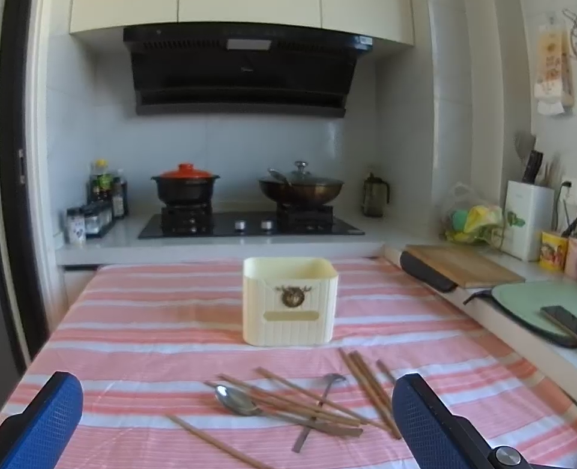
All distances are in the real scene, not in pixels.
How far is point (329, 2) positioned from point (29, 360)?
160.8cm

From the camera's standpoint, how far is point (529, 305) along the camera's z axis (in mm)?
652

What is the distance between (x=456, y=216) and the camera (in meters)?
1.19

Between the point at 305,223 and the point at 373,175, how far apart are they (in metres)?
0.47

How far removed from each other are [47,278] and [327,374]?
0.84m

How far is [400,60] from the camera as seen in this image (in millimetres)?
1398

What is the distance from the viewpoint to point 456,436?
7.7cm

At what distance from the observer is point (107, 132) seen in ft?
4.67

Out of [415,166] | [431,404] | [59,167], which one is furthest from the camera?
[415,166]

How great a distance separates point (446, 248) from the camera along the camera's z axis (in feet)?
3.47

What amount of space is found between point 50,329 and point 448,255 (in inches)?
46.69

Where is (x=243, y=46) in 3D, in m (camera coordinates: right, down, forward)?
(-0.145, -0.706, 1.258)

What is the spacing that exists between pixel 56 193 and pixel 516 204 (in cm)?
147.7

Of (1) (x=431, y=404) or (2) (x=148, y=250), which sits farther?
(2) (x=148, y=250)

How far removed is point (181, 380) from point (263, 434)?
0.16m

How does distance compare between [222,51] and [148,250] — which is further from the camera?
[222,51]

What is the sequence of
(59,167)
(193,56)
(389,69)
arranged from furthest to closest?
1. (389,69)
2. (193,56)
3. (59,167)

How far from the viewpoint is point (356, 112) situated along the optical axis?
1666mm

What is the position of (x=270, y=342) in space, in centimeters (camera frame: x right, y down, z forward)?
(-2.9, 18.7, 62.5)

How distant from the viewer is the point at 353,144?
5.555 ft

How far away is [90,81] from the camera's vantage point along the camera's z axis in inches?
50.71

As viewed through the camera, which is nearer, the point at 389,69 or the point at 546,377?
the point at 546,377

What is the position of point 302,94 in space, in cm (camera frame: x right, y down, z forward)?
(7.1, -58.8, 148.8)
